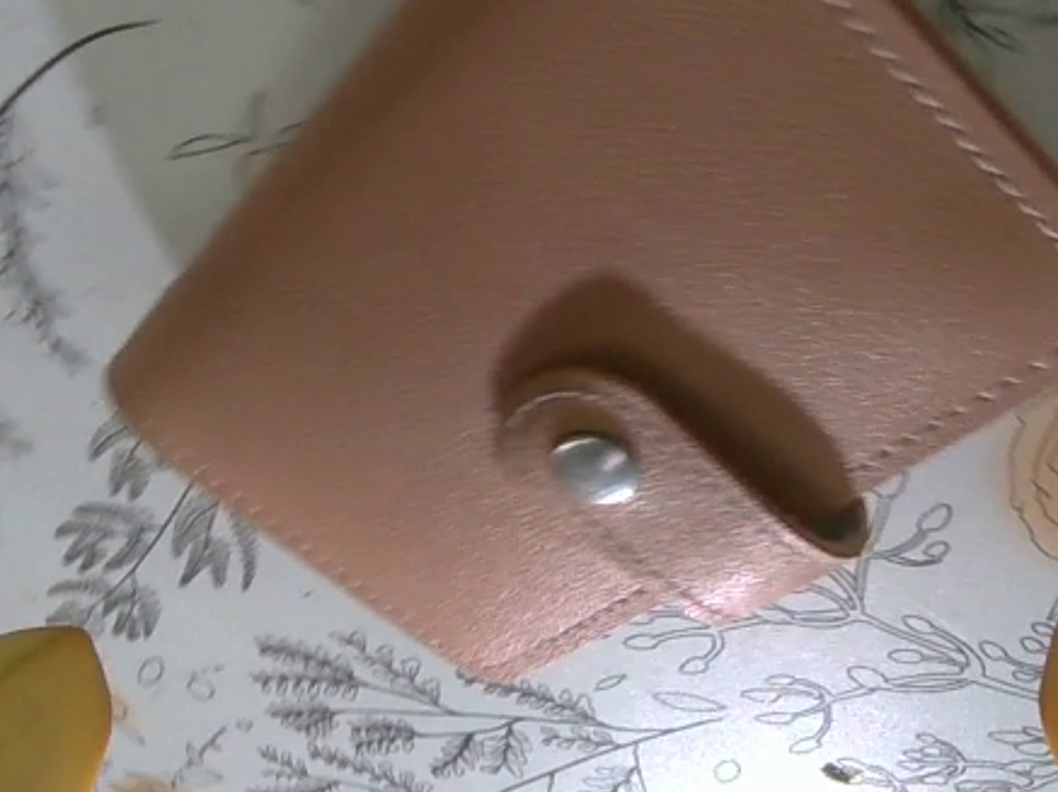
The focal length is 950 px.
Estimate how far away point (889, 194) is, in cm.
8.6
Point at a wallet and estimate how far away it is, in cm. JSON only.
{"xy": [659, 243], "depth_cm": 9.2}
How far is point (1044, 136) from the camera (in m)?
0.098
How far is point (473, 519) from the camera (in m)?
0.119
